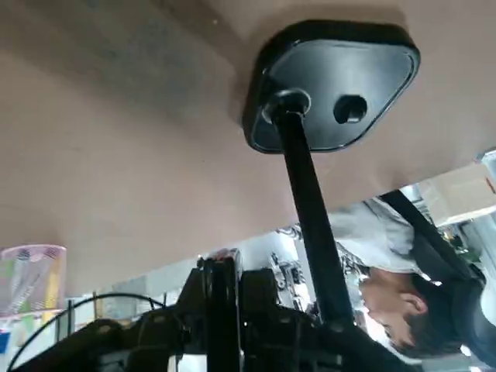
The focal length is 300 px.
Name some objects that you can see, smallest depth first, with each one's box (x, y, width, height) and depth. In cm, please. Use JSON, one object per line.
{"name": "black motorcycle mirror", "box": [243, 20, 177, 306], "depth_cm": 21.7}
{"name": "pink mesh pen holder", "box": [0, 244, 66, 73], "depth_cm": 41.9}

